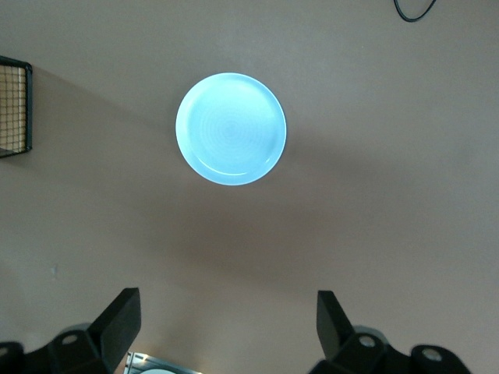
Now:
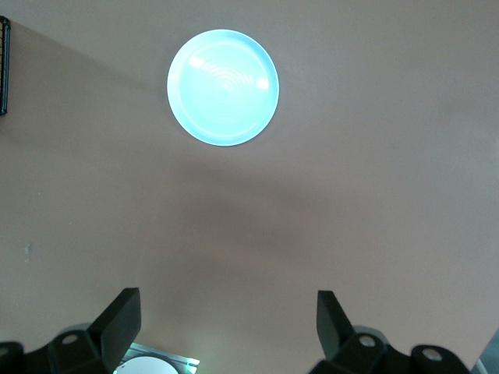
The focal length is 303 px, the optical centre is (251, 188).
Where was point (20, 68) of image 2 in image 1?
[42, 109]
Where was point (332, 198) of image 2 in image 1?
[339, 236]
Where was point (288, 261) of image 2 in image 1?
[294, 292]
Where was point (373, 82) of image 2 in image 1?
[386, 124]
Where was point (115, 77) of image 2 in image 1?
[127, 117]
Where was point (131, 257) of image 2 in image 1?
[145, 281]
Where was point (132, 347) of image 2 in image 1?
[147, 359]
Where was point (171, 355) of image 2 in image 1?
[183, 368]
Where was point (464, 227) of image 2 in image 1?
[478, 269]
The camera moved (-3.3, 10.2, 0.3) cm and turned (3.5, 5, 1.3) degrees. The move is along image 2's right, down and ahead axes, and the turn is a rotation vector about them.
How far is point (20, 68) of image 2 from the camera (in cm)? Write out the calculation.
In image 1: (42, 109)
Lens distortion: small
Corrected for the turn = (42, 109) rotated by (-3.5, -5, -1.3) degrees = (2, 129)
Shift in y = 129 - 68 = 61 px
Pixels from centre = 129 - 188 = -59 px
Depth = (focal length × move down - pixels from centre × move ahead) / shift = (303 × 10.2 - (-59) × 0.3) / 61 = (3090.6 - (-17.7)) / 61 = 3108.3 / 61 = 51.0 cm
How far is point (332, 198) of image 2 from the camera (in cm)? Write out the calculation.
In image 1: (339, 236)
Lens distortion: small
Corrected for the turn = (339, 236) rotated by (-3.5, -5, -1.3) degrees = (313, 252)
Shift in y = 252 - 198 = 54 px
Pixels from centre = 252 - 188 = 64 px
Depth = (focal length × move down - pixels from centre × move ahead) / shift = (303 × 10.2 - 64 × 0.3) / 54 = (3090.6 - 19.2) / 54 = 3071.4 / 54 = 56.9 cm
